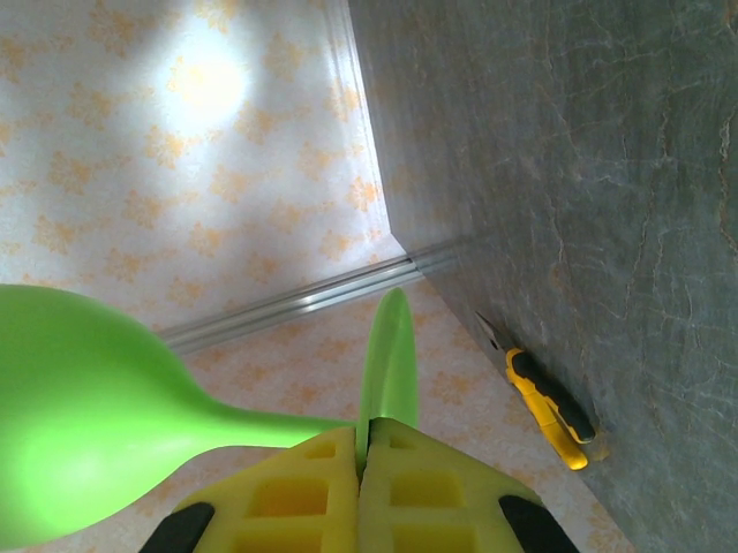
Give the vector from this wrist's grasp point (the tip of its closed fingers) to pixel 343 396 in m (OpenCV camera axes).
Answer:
(-0.028, 0.120, 0.493)

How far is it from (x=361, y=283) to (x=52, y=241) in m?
0.451

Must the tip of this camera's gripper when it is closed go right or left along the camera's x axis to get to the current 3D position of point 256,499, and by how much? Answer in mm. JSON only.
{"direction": "left", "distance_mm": 17}

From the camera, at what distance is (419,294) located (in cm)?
73.3

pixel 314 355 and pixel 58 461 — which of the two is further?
pixel 314 355

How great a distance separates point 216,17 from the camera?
54.5 cm

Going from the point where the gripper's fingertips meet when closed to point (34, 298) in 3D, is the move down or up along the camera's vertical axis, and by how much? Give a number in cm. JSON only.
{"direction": "up", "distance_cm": 2.9}

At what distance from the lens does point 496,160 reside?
0.331 meters

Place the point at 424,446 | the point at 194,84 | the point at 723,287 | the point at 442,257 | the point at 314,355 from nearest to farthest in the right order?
the point at 424,446
the point at 723,287
the point at 442,257
the point at 194,84
the point at 314,355

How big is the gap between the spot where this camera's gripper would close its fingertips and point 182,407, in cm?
5.5

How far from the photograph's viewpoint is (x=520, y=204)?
1.041 feet

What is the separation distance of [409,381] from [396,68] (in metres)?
0.418

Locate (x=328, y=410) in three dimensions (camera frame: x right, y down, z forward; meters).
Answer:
(-0.045, 0.168, 0.573)

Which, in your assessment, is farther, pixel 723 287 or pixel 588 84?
pixel 588 84

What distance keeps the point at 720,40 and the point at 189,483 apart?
0.585m

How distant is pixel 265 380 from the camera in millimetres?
639

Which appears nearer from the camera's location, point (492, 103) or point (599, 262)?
point (599, 262)

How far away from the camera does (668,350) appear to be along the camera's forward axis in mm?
223

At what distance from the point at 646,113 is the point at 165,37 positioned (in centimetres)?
54.7

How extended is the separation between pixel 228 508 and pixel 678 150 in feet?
0.680

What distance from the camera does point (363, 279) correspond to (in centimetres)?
75.5

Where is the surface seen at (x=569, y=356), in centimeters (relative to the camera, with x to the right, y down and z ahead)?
(14.4, 5.6, 31.7)

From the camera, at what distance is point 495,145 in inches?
12.82

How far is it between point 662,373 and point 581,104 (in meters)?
0.144

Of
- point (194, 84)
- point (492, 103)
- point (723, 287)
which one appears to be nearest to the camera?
point (723, 287)

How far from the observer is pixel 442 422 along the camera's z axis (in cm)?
52.4

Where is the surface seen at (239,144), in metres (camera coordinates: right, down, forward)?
(-0.171, -0.184, 0.624)
